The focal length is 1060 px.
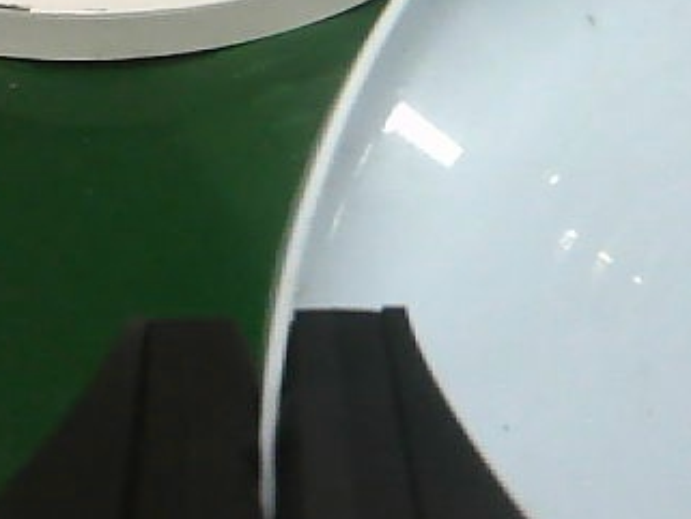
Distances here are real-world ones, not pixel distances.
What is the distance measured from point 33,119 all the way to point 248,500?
1.428ft

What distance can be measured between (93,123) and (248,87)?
0.080 m

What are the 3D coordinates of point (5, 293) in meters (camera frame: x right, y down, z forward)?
(-0.142, 0.015, 0.442)

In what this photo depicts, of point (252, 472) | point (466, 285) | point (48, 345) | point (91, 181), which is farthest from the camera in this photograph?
point (91, 181)

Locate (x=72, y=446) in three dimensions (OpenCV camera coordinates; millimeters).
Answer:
(-24, 16, 93)

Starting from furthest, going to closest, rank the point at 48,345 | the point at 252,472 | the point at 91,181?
1. the point at 91,181
2. the point at 48,345
3. the point at 252,472

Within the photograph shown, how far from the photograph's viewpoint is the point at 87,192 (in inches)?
18.75

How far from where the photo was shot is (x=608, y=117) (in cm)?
15.9

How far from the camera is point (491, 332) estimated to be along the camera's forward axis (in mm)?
152

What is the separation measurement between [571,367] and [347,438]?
0.227 ft

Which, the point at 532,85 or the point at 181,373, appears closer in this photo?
the point at 181,373

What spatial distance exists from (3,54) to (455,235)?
1.356 ft

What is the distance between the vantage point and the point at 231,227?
47.6 cm

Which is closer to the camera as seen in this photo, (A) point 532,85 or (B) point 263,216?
(A) point 532,85

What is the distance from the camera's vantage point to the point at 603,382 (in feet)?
0.526

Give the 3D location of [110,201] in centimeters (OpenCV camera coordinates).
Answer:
(-10.6, -2.6, 47.6)

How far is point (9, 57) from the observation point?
50.9 cm

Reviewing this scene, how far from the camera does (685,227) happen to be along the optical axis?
166 mm

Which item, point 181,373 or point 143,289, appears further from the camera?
point 143,289

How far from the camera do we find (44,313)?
0.439 meters

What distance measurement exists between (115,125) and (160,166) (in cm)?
3.3

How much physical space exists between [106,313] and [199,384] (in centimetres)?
34.9

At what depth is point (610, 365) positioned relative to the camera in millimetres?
161
